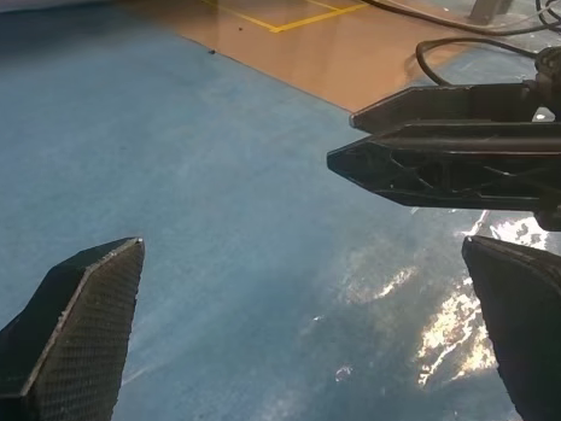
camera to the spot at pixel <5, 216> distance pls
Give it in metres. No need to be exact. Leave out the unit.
0.21
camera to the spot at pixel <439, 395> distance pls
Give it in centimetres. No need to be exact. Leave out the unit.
18
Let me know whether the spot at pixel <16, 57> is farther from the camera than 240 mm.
yes
